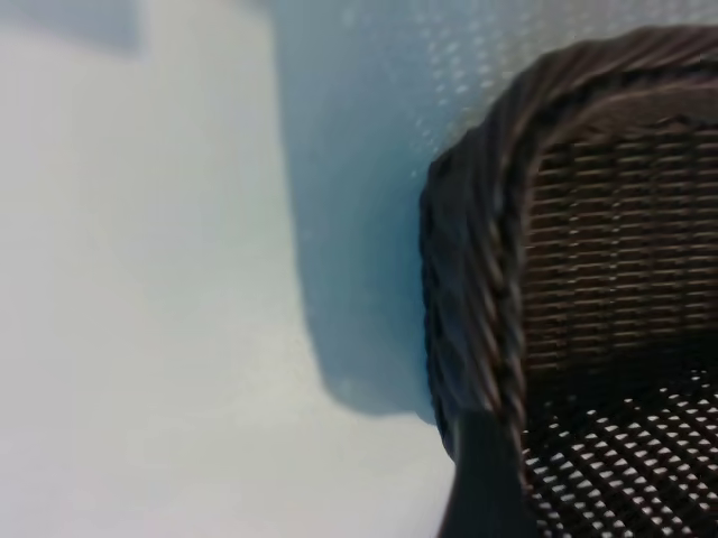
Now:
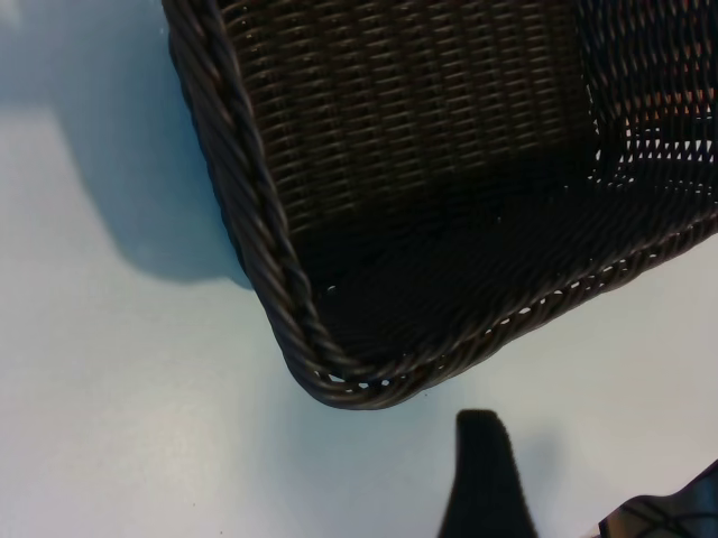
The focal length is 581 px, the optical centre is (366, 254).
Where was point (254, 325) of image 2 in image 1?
[429, 456]
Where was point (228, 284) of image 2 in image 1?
[414, 419]
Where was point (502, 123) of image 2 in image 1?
out of view
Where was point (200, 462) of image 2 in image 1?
out of view
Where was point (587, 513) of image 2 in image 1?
out of view
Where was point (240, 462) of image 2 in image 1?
out of view
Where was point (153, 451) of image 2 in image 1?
out of view
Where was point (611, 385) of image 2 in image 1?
out of view
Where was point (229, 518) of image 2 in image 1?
out of view
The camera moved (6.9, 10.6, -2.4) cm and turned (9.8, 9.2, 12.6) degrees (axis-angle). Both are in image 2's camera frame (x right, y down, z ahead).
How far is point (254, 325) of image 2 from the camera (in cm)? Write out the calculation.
Same point in image 1: (429, 456)
Lens distortion: small
Without the rotation = (429, 456) rotated by (-9.8, -9.2, -12.6) degrees = (394, 562)
Shift in y = 562 - 325 = 237 px
Pixels from centre = 562 - 254 = 308 px
Depth = (focal length · move down - pixels from centre · move ahead) / shift = (581 · 10.6 - 308 · (-2.4)) / 237 = (6158.6 - (-739.2)) / 237 = 6897.8 / 237 = 29.1 cm
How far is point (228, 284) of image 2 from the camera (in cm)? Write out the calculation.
Same point in image 1: (414, 419)
Lens distortion: small
Without the rotation = (414, 419) rotated by (-9.8, -9.2, -12.6) degrees = (369, 526)
Shift in y = 526 - 284 = 242 px
Pixels from centre = 526 - 254 = 272 px
Depth = (focal length · move down - pixels from centre · move ahead) / shift = (581 · 10.6 - 272 · (-2.4)) / 242 = (6158.6 - (-652.8)) / 242 = 6811.4 / 242 = 28.1 cm
